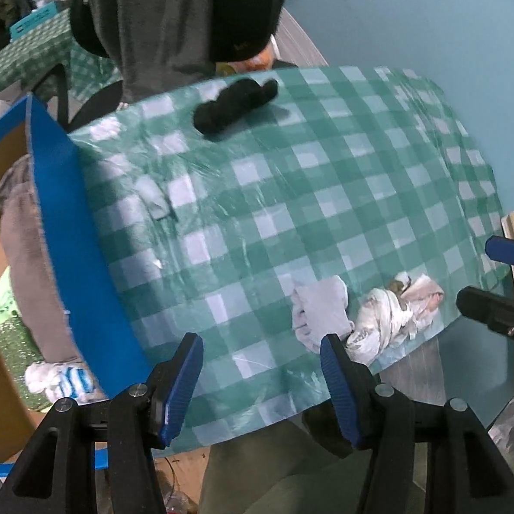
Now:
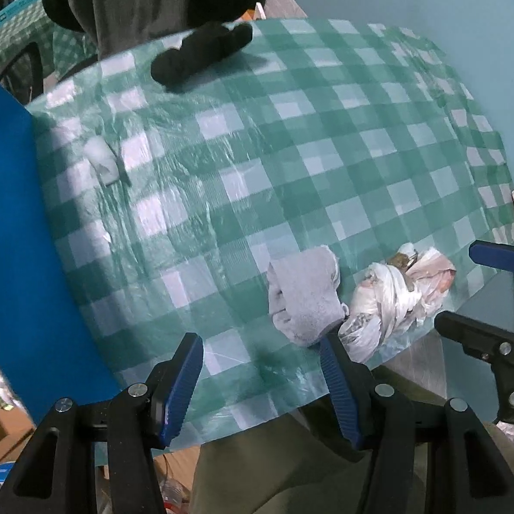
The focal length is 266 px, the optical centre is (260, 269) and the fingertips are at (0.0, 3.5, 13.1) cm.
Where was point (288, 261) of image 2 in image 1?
[308, 286]
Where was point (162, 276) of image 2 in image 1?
[206, 298]
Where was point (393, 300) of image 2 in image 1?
[389, 317]
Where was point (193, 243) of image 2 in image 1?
[232, 272]
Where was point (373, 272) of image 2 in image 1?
[373, 296]
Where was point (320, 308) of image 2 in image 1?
[333, 324]
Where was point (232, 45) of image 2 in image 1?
[261, 100]
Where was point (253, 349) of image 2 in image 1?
[279, 357]
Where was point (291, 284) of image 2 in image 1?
[310, 304]
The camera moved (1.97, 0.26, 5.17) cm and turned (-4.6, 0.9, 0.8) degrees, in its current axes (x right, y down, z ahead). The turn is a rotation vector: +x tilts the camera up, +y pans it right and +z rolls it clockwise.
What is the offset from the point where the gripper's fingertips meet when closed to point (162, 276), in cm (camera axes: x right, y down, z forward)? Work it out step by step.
Match in image 1: (206, 298)
Lens distortion: too large to triangulate
Estimated depth ≈ 18.8 cm
Right of the camera ≈ -7.2 cm
Down from the camera ≈ 0.5 cm
Offset = (right, down, depth) − fingertips = (-7.2, 0.5, 18.8) − (0.0, 3.5, 13.1) = (-7.2, -3.0, 5.7) cm
Between the fingers? no
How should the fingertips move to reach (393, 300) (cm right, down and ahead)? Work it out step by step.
Match in image 1: (389, 317)
Lens distortion: too large to triangulate
Estimated depth ≈ 17.4 cm
Right of the camera ≈ 9.6 cm
Down from the camera ≈ 2.2 cm
Offset = (right, down, depth) − fingertips = (9.6, 2.2, 17.4) − (0.0, 3.5, 13.1) = (9.6, -1.3, 4.3) cm
Between the fingers? no
